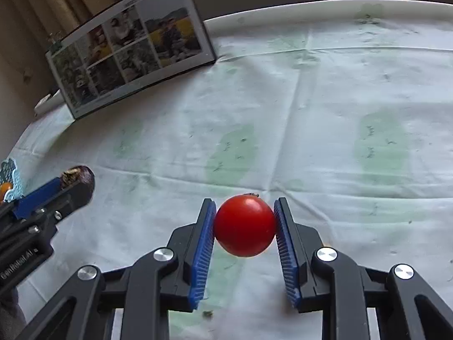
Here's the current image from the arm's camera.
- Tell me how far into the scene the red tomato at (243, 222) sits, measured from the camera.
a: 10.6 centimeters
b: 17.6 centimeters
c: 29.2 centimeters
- a: 10.6 centimeters
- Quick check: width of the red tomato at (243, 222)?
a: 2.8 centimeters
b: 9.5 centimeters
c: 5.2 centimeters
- a: 2.8 centimeters
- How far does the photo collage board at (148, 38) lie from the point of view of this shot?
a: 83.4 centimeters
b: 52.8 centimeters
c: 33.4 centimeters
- c: 33.4 centimeters
